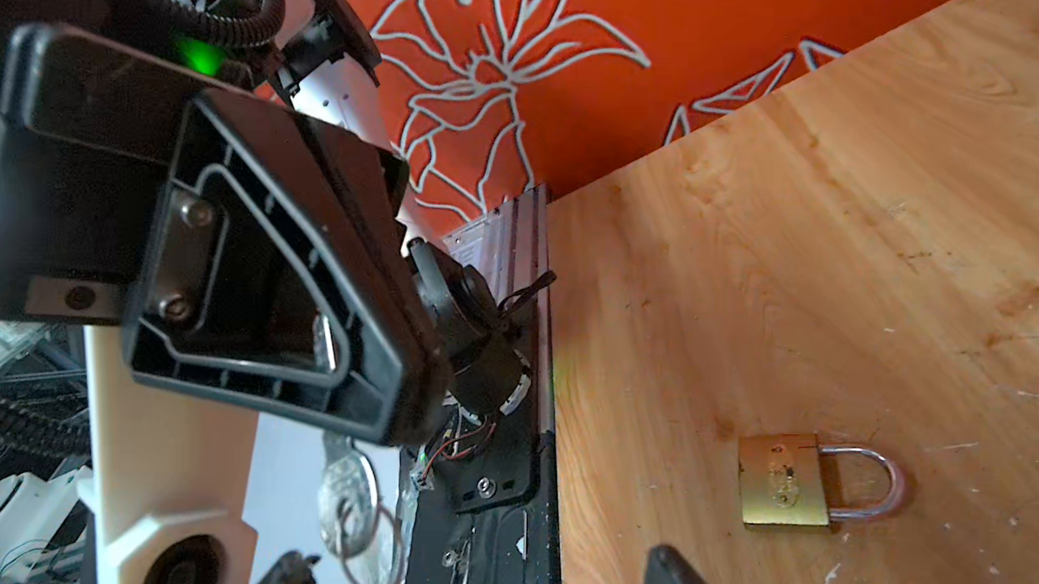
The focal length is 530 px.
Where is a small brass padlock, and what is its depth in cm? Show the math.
Location: (782, 492)
Edges: (821, 447), (821, 525)
Span in pixels = 525 - 447 = 78 px
Actual span: about 3.7 cm
Depth = focal length * actual span / span in pixels = 530 * 3.7 / 78 = 25.1 cm
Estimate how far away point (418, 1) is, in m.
0.58
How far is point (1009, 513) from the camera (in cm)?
23.3
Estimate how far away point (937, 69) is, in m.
0.44
